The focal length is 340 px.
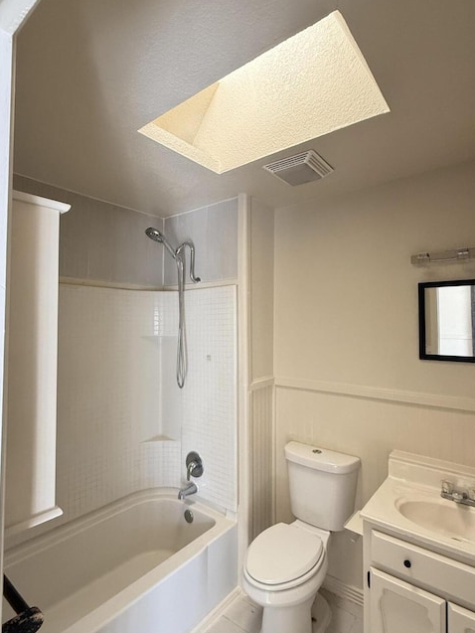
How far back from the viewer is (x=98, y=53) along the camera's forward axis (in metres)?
0.95

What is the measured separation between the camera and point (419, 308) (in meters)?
1.66

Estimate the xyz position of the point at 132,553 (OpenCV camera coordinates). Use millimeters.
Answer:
(-666, 1503, 2124)

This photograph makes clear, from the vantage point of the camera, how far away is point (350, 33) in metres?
0.91

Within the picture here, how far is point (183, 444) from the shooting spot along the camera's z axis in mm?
2300

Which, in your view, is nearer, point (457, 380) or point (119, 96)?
point (119, 96)

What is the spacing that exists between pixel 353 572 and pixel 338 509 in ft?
1.42

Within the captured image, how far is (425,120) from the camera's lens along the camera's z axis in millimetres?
1279

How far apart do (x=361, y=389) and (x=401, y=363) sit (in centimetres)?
26

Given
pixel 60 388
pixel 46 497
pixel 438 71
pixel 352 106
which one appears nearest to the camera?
pixel 46 497

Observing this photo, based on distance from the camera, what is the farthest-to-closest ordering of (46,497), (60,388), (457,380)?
(60,388) > (457,380) > (46,497)

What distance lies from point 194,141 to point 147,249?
0.94 m

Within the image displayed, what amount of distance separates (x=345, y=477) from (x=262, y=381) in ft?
2.23

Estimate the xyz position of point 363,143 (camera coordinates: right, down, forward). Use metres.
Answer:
(0.53, -0.73, 1.43)

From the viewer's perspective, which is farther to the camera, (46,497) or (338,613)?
(338,613)

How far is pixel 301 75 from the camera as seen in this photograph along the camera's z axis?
1274 mm

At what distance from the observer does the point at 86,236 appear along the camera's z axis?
2011 millimetres

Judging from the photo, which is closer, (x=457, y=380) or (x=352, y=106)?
(x=352, y=106)

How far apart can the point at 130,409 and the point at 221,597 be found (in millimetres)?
1178

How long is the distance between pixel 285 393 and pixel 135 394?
1006 mm

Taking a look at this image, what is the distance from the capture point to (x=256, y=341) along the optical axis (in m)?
2.06

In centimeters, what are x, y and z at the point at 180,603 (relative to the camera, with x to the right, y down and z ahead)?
(-28, 138, 161)

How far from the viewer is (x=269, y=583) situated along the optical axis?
1438mm
